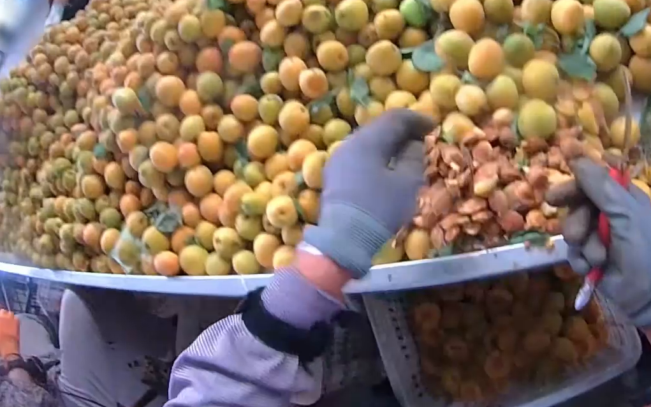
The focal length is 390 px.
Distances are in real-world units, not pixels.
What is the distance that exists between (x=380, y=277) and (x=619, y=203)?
248 mm

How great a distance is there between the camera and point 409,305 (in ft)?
2.381

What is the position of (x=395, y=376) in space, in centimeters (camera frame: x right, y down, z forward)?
(9.4, 26.7, 55.4)

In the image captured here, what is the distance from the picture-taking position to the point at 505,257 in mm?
349

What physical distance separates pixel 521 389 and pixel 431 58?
54.7 centimetres

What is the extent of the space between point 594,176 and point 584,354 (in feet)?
1.555

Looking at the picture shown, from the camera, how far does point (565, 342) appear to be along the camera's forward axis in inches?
21.55

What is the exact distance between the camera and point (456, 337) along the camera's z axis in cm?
64.2

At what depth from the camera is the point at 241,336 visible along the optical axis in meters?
0.255

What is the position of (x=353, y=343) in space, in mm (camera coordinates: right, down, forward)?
(45, 276, 737)

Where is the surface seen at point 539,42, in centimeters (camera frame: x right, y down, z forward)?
(25.7, -19.2, 39.3)

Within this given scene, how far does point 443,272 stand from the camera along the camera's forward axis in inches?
14.92

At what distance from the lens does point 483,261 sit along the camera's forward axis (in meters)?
0.360

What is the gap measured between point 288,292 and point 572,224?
0.210 m

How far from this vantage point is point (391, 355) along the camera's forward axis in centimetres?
57.9

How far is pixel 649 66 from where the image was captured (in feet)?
1.060
